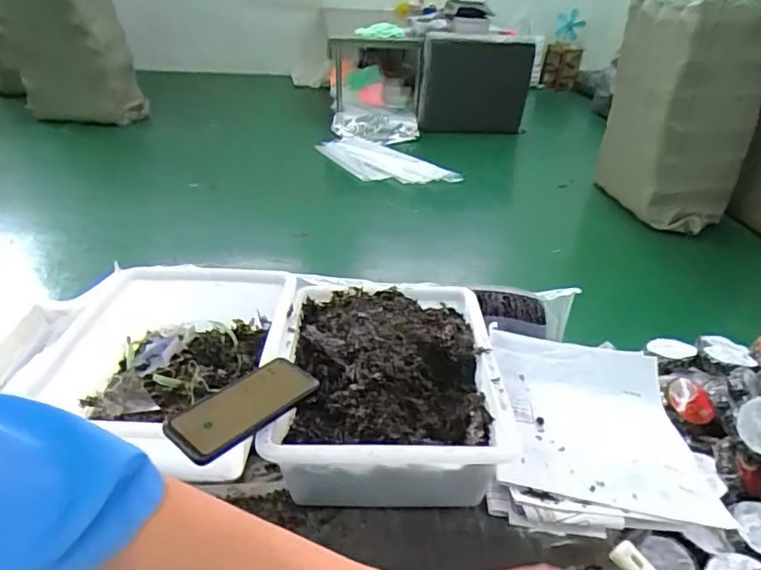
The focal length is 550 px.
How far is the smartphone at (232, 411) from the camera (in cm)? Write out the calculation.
Edge pixels: (178, 448), (302, 369)
True size across the line of sight ~ 16.2 cm
Size in pixels = sqrt((302 - 178)**2 + (448 - 369)**2) = 147 px
Depth = focal length * true size / size in pixels = 550 * 16.2 / 147 = 60.6 cm
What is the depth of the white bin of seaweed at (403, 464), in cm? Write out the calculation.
Edge pixels: (254, 438), (518, 438)
True size across the line of sight ~ 35.4 cm
Size in pixels = 518 - 254 = 264 px
Depth = focal length * true size / size in pixels = 550 * 35.4 / 264 = 73.8 cm
